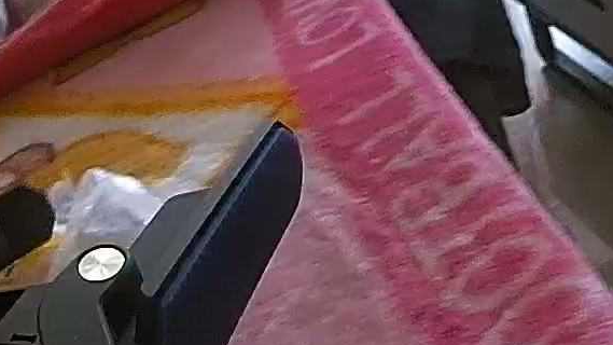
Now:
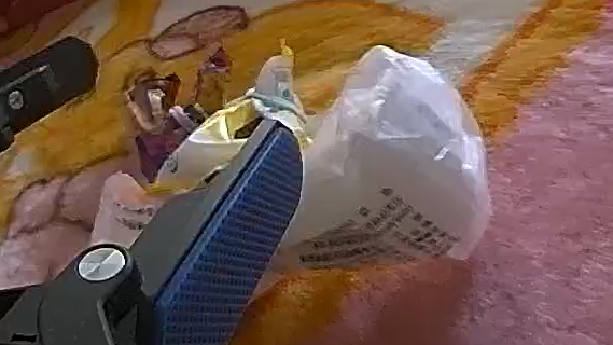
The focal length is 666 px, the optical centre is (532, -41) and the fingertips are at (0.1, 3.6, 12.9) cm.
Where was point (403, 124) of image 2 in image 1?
[105, 221]
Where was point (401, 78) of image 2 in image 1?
[107, 190]
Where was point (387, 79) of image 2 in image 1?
[97, 191]
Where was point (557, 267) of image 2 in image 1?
[247, 328]
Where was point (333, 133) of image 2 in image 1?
[69, 232]
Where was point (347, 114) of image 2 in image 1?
[71, 218]
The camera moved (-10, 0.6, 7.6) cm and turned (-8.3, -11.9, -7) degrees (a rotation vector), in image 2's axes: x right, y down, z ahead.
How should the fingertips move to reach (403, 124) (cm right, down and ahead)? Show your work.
Same point in image 1: (105, 221)
Lens distortion: too large to triangulate
Depth ≈ 19.3 cm
Right of the camera ≈ -3.9 cm
Down from the camera ≈ 5.0 cm
From the fingertips = (right, down, depth) - fingertips = (-3.9, 5.0, 19.3) - (0.1, 3.6, 12.9) = (-4.0, 1.4, 6.4) cm
Between the fingers? no
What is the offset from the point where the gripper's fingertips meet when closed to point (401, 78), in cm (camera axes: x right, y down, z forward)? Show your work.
Same point in image 1: (107, 190)
Lens distortion: too large to triangulate
Depth ≈ 20.2 cm
Right of the camera ≈ -4.1 cm
Down from the camera ≈ 3.7 cm
From the fingertips = (right, down, depth) - fingertips = (-4.1, 3.7, 20.2) - (0.1, 3.6, 12.9) = (-4.2, 0.1, 7.3) cm
Between the fingers? no
